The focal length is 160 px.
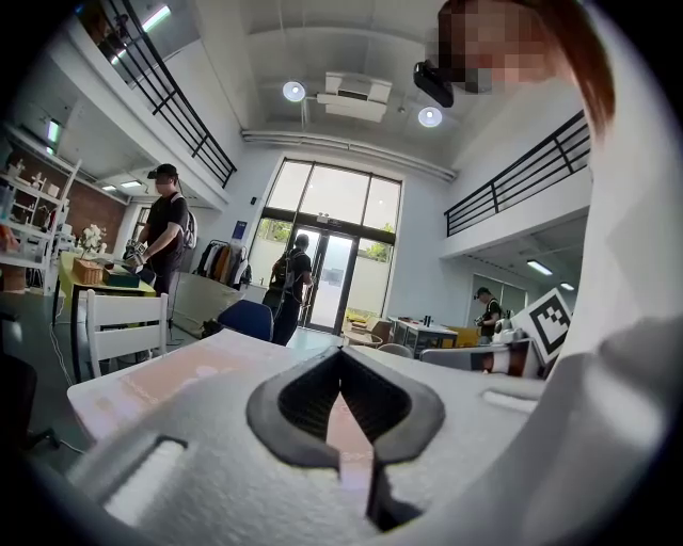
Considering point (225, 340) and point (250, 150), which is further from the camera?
point (250, 150)

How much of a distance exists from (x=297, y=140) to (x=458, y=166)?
4.424 meters

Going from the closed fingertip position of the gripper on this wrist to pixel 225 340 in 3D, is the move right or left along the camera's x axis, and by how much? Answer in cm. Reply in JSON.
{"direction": "left", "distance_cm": 49.0}

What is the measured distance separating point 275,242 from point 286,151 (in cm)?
268.9

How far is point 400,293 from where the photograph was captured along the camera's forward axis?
140.55 inches

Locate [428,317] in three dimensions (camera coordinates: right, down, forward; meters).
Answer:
(1.461, 0.809, 2.428)

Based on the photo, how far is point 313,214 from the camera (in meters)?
3.929

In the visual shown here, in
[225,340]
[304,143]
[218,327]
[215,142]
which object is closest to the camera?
[225,340]

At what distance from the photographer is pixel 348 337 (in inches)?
97.21

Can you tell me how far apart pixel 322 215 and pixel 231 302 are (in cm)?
281.3

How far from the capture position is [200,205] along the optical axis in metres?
3.324

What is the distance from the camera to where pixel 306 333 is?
343.3cm

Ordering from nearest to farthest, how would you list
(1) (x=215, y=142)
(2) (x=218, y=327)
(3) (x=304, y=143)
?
1. (2) (x=218, y=327)
2. (1) (x=215, y=142)
3. (3) (x=304, y=143)

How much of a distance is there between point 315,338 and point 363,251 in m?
2.328

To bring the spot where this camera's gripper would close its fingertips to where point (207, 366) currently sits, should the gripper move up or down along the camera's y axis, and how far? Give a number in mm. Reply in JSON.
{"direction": "down", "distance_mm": 242}

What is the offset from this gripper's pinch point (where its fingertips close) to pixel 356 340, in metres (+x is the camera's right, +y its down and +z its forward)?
(0.246, 1.071, 2.267)

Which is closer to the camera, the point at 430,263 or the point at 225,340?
the point at 225,340

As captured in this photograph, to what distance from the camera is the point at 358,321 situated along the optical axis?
3272 millimetres

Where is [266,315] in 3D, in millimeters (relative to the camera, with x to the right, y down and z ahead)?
(-554, 346, 1113)

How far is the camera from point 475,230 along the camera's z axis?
260.7 cm

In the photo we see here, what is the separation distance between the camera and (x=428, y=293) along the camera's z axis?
358.5 centimetres

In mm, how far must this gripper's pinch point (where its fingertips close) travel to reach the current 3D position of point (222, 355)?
596

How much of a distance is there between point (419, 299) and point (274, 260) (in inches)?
142.14

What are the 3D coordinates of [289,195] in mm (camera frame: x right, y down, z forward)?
(-1382, -1993, 4052)

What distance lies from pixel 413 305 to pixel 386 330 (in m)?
1.191

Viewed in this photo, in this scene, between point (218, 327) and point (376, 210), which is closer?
point (218, 327)

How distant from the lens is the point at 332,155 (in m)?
3.892
